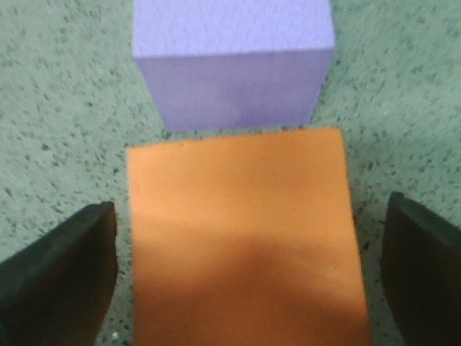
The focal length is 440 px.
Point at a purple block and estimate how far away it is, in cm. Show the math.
Location: (235, 38)
Edges: (133, 30), (332, 30)
Size in the image = 332 - 133 = 199 px
True size ≈ 6.0 cm
Depth = focal length × true size / size in the image = 440 × 6.0 / 199 = 13.3 cm
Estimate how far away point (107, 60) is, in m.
0.199
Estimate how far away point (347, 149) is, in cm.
18.3
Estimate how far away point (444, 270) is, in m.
0.084
